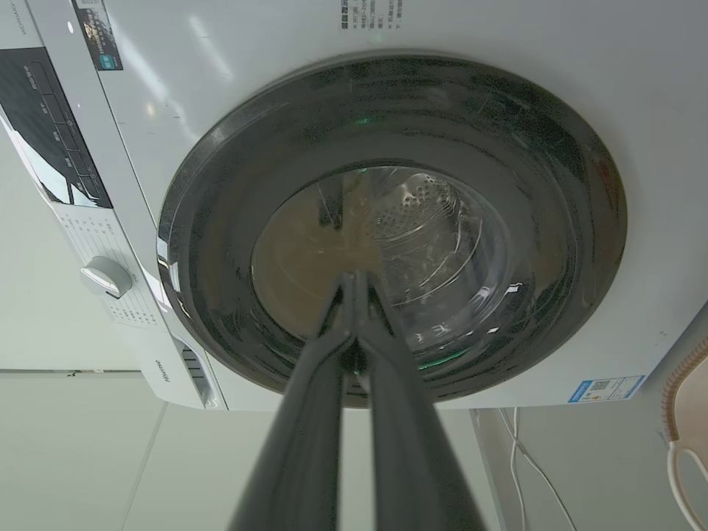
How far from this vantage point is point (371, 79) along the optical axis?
0.276 metres

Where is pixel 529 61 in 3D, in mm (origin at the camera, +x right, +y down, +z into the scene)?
(152, -176, 310)

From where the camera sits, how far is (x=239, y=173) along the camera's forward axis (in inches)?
12.50

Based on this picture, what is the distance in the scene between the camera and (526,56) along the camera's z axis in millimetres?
308

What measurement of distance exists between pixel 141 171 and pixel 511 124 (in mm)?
355

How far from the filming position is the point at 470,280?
485 millimetres

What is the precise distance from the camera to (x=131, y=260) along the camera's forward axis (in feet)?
1.436

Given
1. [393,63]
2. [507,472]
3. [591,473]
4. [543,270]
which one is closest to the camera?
[393,63]

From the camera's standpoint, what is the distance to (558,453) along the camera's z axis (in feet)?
3.106

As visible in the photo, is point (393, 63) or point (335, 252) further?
point (335, 252)

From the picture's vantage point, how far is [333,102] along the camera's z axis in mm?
281

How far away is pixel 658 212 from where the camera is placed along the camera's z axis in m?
0.410

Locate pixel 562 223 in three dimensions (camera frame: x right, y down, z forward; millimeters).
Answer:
(210, -42, 368)

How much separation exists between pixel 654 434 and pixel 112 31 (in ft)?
3.090

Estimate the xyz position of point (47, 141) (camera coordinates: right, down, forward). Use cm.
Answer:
(-31.7, -12.8, 36.1)

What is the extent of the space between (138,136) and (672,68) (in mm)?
505

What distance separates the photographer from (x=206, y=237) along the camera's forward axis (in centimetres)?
36.2

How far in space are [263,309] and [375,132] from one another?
0.269 m

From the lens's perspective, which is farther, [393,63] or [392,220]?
[392,220]

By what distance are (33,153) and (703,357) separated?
747 millimetres

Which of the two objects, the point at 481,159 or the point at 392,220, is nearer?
the point at 481,159

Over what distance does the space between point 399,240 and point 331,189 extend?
5.01 inches

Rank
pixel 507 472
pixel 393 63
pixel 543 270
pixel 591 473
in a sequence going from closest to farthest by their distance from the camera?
pixel 393 63
pixel 543 270
pixel 591 473
pixel 507 472
